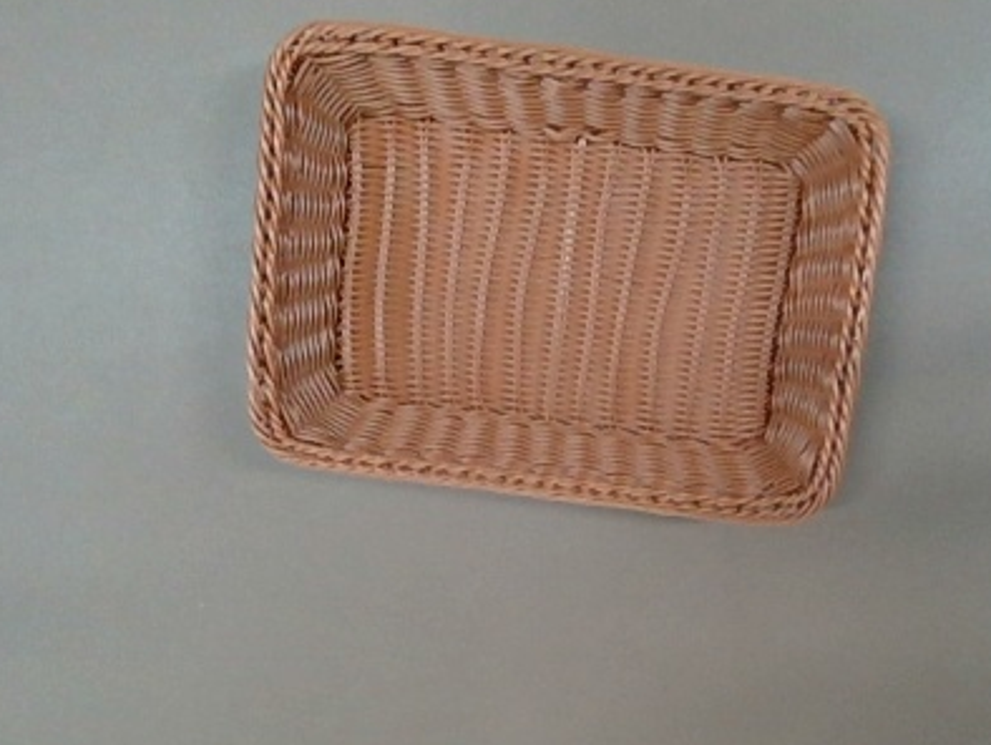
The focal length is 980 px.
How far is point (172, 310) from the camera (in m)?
0.610
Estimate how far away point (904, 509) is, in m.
0.634
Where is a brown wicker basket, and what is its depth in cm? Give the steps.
Location: (564, 59)
Opposite edges: (254, 233), (868, 315)
Size in pixels = sqrt((868 - 254)^2 + (315 - 233)^2) = 619 px
True size ≈ 34.5 cm
Depth = focal length * true size / size in pixels = 980 * 34.5 / 619 = 54.6 cm
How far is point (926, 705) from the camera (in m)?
0.658
